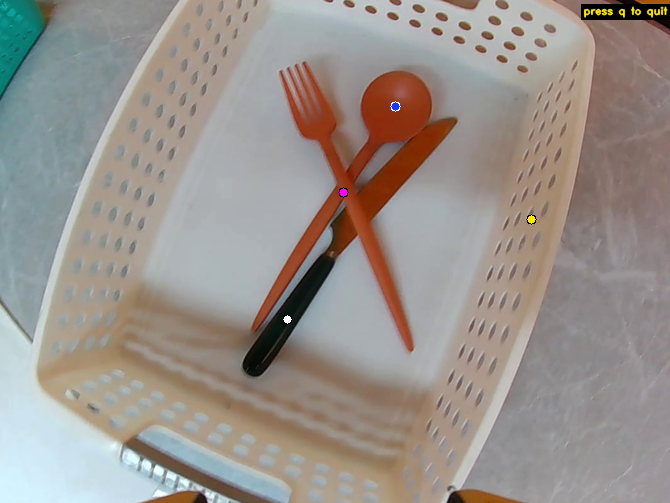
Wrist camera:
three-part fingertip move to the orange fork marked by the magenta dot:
right: 12 millimeters, up: 25 millimeters, forward: 175 millimeters
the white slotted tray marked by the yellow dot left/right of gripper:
right
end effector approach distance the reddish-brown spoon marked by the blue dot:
191 millimeters
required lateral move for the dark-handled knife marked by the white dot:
left
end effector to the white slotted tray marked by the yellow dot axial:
119 millimeters
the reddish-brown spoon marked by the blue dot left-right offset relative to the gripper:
right: 42 millimeters
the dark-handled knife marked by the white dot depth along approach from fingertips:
147 millimeters
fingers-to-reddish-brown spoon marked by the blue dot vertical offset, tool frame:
up: 74 millimeters
